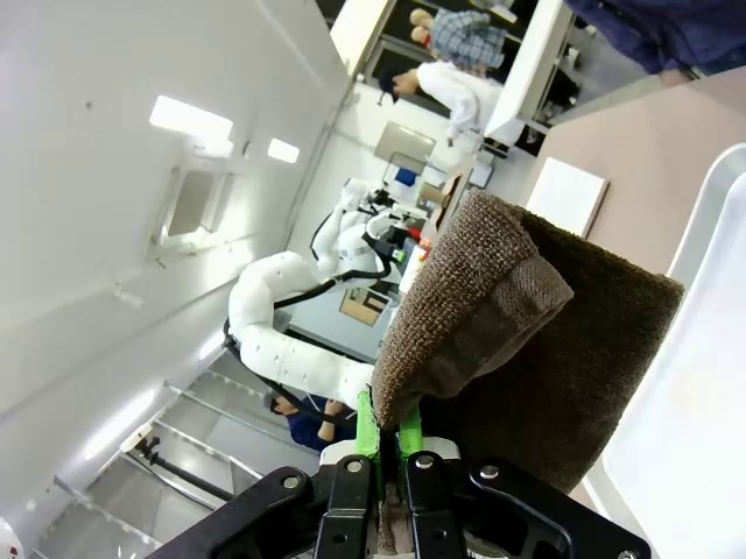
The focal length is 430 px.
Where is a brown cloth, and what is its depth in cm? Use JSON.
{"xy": [485, 290], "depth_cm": 11.4}
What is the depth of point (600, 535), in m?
0.07
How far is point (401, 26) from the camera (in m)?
4.71
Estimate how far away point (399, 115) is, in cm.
548.1
